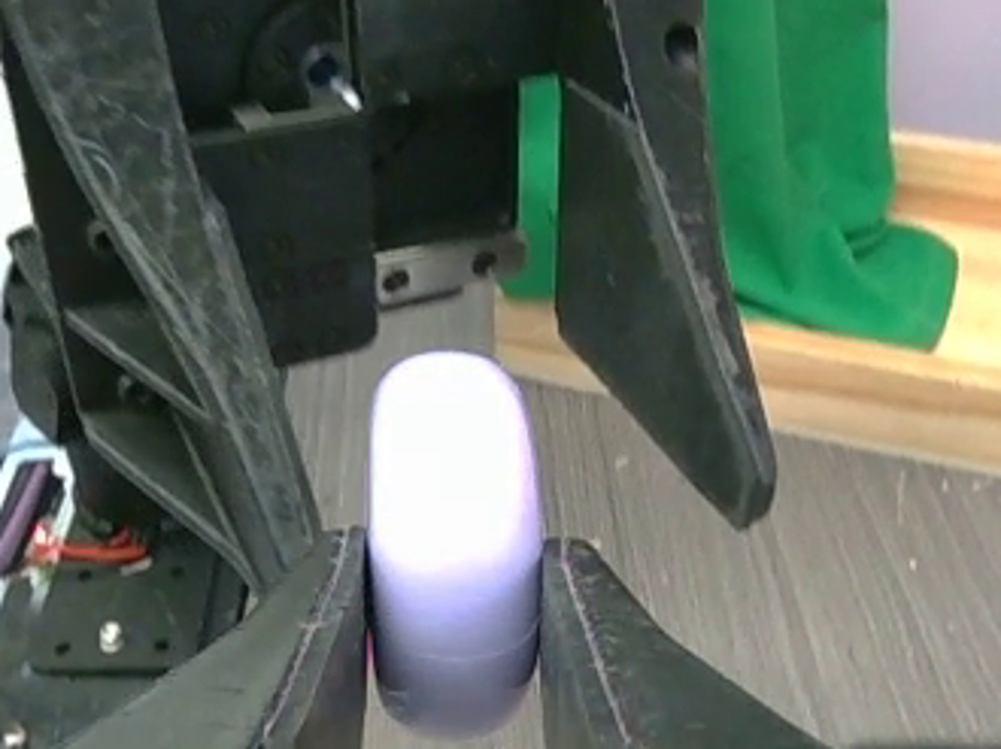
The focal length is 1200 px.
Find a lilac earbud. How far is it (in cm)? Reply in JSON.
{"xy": [450, 465], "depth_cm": 13.5}
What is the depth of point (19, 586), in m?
0.511
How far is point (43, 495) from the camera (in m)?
0.560
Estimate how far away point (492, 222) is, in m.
0.251
